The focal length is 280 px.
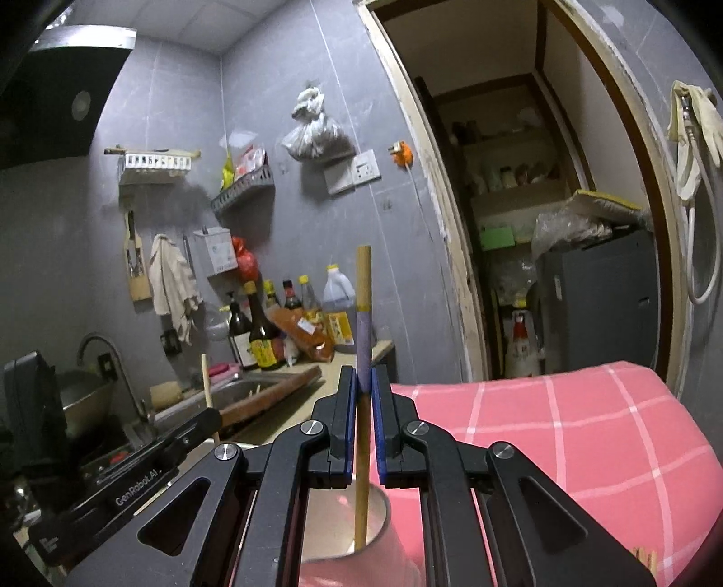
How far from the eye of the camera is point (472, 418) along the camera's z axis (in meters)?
0.309

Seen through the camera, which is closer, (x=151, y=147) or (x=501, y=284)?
(x=151, y=147)

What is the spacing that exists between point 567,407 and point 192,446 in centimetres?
38.5

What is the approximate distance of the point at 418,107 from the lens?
634 millimetres

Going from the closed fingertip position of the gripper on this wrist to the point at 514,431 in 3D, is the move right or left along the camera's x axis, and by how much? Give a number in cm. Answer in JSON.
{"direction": "right", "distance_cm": 17.8}

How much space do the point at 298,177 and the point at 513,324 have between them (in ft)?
4.823

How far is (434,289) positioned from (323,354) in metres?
0.348

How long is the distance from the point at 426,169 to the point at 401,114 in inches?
7.32

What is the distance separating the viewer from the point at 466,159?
5.544 ft

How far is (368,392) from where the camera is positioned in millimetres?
113

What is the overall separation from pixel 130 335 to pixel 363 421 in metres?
0.828

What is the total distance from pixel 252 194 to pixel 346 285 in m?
0.506

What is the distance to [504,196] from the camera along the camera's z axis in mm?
1645

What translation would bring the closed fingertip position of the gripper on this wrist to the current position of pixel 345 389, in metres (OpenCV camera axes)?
(-0.006, -0.002, -0.026)

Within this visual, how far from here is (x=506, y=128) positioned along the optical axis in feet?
4.875

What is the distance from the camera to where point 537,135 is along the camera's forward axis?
137.4cm

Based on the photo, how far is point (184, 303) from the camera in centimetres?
73.6

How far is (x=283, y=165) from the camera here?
0.856m

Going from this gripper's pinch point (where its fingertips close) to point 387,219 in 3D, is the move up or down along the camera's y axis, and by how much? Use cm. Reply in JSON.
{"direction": "up", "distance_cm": 26.4}

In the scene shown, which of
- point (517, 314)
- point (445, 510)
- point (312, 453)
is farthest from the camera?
point (517, 314)

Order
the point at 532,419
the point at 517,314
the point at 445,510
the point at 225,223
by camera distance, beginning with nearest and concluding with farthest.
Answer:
the point at 445,510 → the point at 532,419 → the point at 225,223 → the point at 517,314

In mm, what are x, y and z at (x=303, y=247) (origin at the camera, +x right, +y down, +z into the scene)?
(-180, -177, 888)

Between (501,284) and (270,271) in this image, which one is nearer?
(270,271)

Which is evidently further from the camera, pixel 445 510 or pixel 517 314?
pixel 517 314

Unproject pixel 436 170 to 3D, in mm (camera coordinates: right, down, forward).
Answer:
(207, -348, 661)

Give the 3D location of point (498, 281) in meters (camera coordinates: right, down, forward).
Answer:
(0.966, -0.140, 1.756)

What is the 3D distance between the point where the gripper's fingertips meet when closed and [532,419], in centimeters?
26.7
